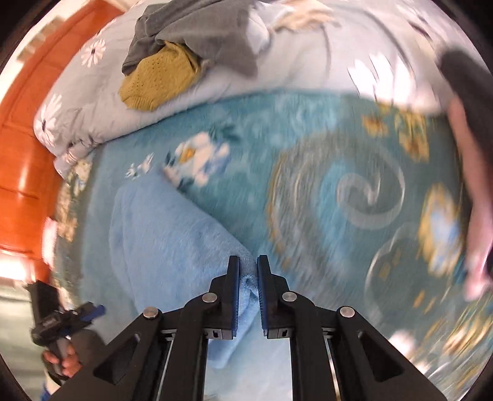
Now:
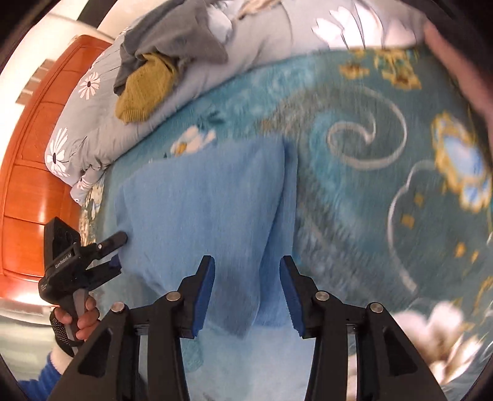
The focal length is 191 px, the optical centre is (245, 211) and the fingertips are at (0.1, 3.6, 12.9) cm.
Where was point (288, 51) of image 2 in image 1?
[319, 85]
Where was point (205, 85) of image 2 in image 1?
[226, 93]
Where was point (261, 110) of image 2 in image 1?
[280, 140]
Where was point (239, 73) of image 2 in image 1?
[264, 92]
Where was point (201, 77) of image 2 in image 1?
[223, 84]
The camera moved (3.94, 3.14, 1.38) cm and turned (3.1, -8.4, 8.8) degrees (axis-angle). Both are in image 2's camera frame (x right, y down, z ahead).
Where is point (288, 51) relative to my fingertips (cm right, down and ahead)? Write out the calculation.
Match in image 1: (319, 85)
Lens distortion: noticeable, but triangulation still works here
Corrected for the turn = (319, 85) rotated by (-3.1, 8.4, -8.8) degrees = (329, 80)
Shift in x = 329 - 288 = 41 px
Pixels from centre = 329 - 245 = 84 px
Depth = (focal length * move right - pixels from centre * move ahead) / shift = (191 * 3.94 - 84 * 1.38) / 41 = (752.54 - 115.92) / 41 = 636.62 / 41 = 15.5 cm
Right of the camera: about 4.9 cm
Down from the camera: about -18.0 cm
From the fingertips = (right, down, depth) - fingertips = (4.9, -18.0, 15.5) - (0.1, 3.6, 12.9) = (4.8, -21.6, 2.6) cm
Between the fingers? no
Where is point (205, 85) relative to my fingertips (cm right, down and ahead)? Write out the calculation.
Match in image 1: (226, 93)
Lens distortion: noticeable, but triangulation still works here
Corrected for the turn = (226, 93) rotated by (-3.1, 8.4, -8.8) degrees = (238, 110)
Shift in x = 238 - 205 = 33 px
Pixels from centre = 238 - 245 = -7 px
Depth = (focal length * move right - pixels from centre * move ahead) / shift = (191 * 3.94 - (-7) * 1.38) / 33 = (752.54 - (-9.66)) / 33 = 762.2 / 33 = 23.1 cm
Right of the camera: about -5.8 cm
Down from the camera: about -18.4 cm
From the fingertips = (right, down, depth) - fingertips = (-5.8, -18.4, 23.1) - (0.1, 3.6, 12.9) = (-5.9, -22.0, 10.2) cm
Between the fingers? no
